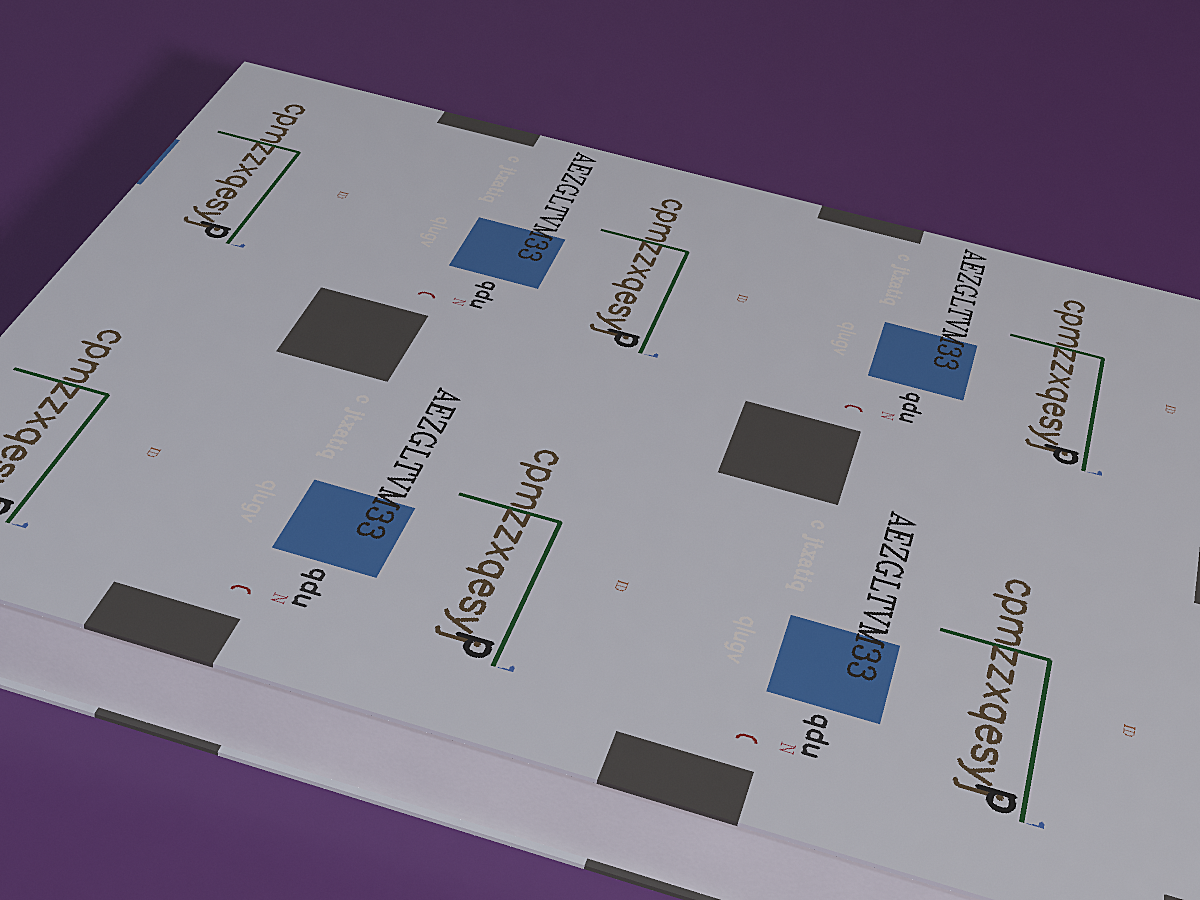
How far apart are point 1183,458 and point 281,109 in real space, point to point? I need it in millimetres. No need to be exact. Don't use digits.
two hundred seven millimetres
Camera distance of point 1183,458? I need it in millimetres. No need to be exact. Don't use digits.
three hundred seventy-seven millimetres
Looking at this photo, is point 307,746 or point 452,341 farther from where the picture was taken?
point 452,341
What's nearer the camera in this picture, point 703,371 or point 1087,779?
point 1087,779
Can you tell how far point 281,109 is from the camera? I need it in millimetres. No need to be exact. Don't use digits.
four hundred thirty-seven millimetres
